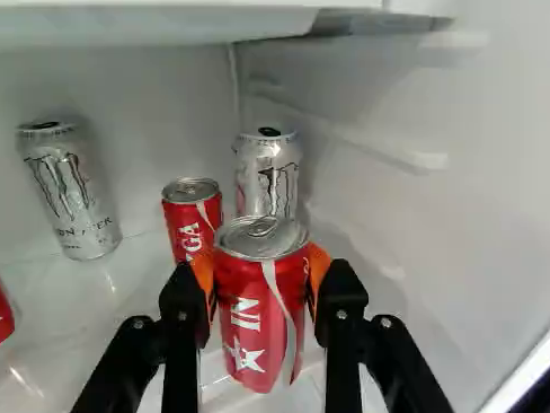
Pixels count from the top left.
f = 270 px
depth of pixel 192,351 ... 108 millimeters.
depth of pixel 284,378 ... 178 millimeters.
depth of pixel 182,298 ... 131 millimeters.
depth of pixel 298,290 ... 151 millimeters.
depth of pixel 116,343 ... 109 millimeters.
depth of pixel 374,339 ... 122 millimeters.
